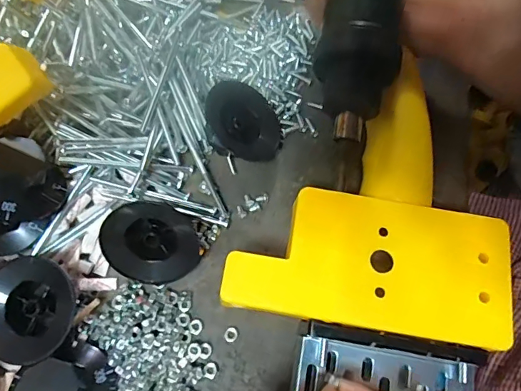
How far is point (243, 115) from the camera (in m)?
0.237
